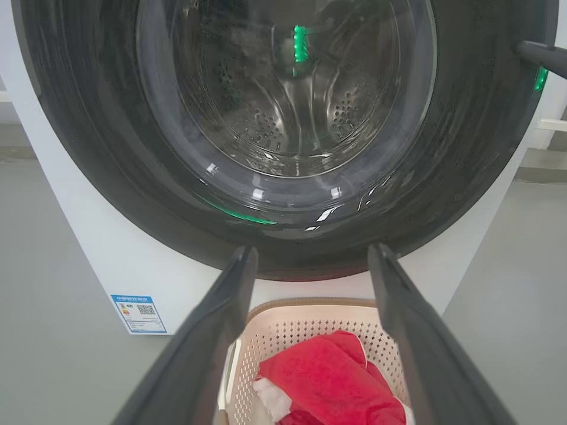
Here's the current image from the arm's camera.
Question: Camera-to-point (x=92, y=154) range? Roughly is fine.
Answer: 12 in

Question: Let me check the distance from point (x=472, y=224) to point (x=310, y=60). Roughly is fine.
Answer: 12 in

Question: I'm trying to figure out if point (x=472, y=224) or point (x=298, y=322) is closer to the camera. Which?
Answer: point (x=472, y=224)

Question: I'd like the distance from the camera to point (x=372, y=69). Roughly is fine.
Answer: 12 in

